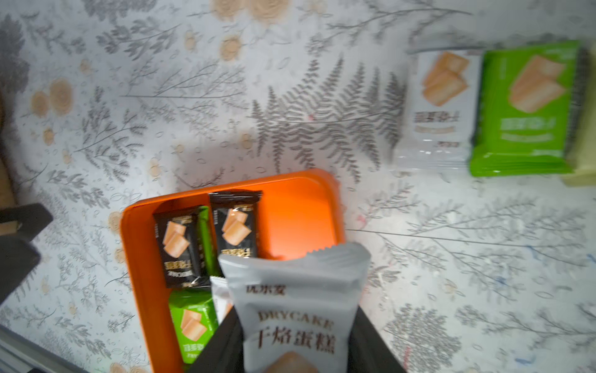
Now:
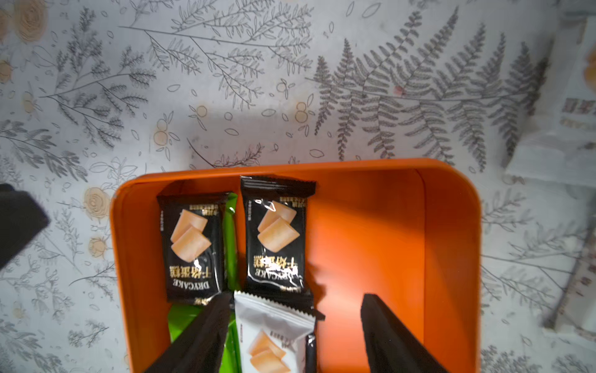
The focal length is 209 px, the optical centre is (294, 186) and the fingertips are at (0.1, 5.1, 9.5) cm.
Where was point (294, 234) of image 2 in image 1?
[247, 231]
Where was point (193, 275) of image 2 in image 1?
[180, 267]
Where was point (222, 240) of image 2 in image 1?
[197, 240]
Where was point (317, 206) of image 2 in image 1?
[266, 208]
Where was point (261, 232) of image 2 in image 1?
[225, 232]
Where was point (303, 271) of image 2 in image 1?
[256, 257]
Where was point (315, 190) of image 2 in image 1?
[261, 197]
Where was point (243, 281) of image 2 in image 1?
[220, 269]
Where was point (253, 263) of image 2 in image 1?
[221, 254]
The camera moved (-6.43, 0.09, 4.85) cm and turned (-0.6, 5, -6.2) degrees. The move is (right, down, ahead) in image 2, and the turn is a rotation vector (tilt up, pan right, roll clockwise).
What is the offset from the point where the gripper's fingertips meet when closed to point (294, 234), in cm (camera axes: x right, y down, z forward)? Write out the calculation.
In image 1: (247, 231)
Lens distortion: small
With the camera's turn undone = (247, 231) rotated by (0.6, -5, 6.2) degrees = (223, 223)
Shift in x = 223 - 294 = -71 px
Pixels from centre = 223 - 294 = -71 px
Depth = (focal length · move right - pixels from centre · move ahead) / shift = (209 · (-6.43) - (-71) · 4.85) / (-71) = (-1343.87 - (-344.35)) / (-71) = -999.52 / (-71) = 14.1 cm
Right of the camera ≈ 0.0 cm
Down from the camera ≈ 3.0 cm
Offset = (right, down, depth) - fingertips = (0.0, 3.0, 14.1) - (0.1, 5.1, 9.5) = (-0.1, -2.1, 4.6) cm
Would closing now pinch that exact spot? no
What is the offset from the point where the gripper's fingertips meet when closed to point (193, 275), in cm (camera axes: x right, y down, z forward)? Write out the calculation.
In image 1: (180, 267)
Lens distortion: small
With the camera's turn undone = (180, 267) rotated by (0.6, -5, 6.2) degrees = (147, 254)
Shift in x = 147 - 193 = -46 px
Pixels from centre = 147 - 294 = -147 px
Depth = (focal length · move right - pixels from centre · move ahead) / shift = (209 · (-6.43) - (-147) · 4.85) / (-46) = (-1343.87 - (-712.95)) / (-46) = -630.92 / (-46) = 13.7 cm
Right of the camera ≈ -6.6 cm
Down from the camera ≈ 5.4 cm
Offset = (right, down, depth) - fingertips = (-6.6, 5.4, 13.7) - (0.1, 5.1, 9.5) = (-6.7, 0.3, 4.2) cm
Would closing now pinch that exact spot? no
